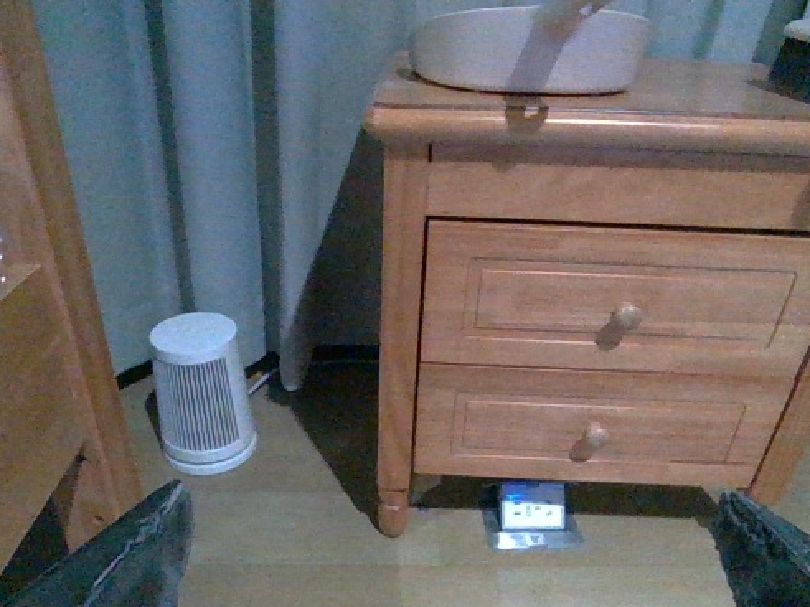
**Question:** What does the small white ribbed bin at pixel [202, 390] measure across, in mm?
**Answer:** around 116 mm

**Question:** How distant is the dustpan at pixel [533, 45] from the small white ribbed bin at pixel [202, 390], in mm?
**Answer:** around 547 mm

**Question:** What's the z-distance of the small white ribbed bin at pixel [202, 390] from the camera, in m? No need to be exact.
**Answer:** around 0.83 m

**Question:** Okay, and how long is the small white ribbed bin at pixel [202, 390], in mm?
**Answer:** around 220 mm

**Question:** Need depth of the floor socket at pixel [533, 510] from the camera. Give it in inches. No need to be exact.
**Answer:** around 31 in

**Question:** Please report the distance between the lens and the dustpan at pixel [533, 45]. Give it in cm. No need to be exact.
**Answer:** around 54 cm

